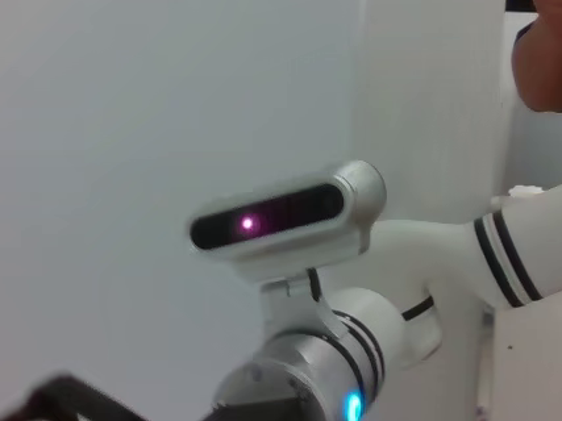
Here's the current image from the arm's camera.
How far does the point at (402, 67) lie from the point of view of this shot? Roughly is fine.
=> 1613 millimeters
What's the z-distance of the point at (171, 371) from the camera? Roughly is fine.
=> 764 millimeters
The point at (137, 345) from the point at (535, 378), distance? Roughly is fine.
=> 1402 millimeters
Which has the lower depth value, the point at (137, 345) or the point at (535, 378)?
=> the point at (137, 345)
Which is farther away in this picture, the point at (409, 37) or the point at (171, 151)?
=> the point at (409, 37)
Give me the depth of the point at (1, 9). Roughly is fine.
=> 768 millimeters
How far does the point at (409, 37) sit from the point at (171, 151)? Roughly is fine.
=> 976 millimeters
